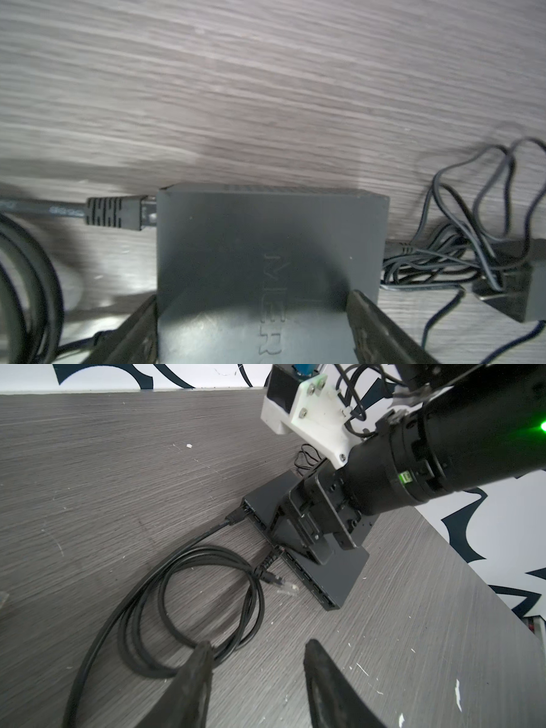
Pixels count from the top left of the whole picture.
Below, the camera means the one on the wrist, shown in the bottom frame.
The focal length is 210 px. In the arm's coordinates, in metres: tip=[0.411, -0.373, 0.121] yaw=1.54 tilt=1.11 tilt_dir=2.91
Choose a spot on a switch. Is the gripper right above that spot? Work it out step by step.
Switch: at (338, 578)
Going straight down, the gripper lands at: (209, 670)
Gap right in the picture ~ 0.134 m
Gap up in the picture ~ 0.085 m
Picture right, in the arm's axes = (cos(yaw), sin(yaw)) = (cos(1.54), sin(1.54)) = (0.031, 1.000)
Picture up, in the arm's axes = (-sin(yaw), cos(yaw)) = (-1.000, 0.031)
Move = gap right * picture right + gap up * picture up = 0.134 * (0.031, 1.000) + 0.085 * (-1.000, 0.031) = (-0.081, 0.137) m
Goal = tip + move = (0.411, -0.373) + (-0.081, 0.137) = (0.330, -0.236) m
Distance to move = sqrt((-0.081)**2 + 0.137**2) = 0.159 m
Lined up (within 0.02 m)? 0.159 >= 0.02, so no
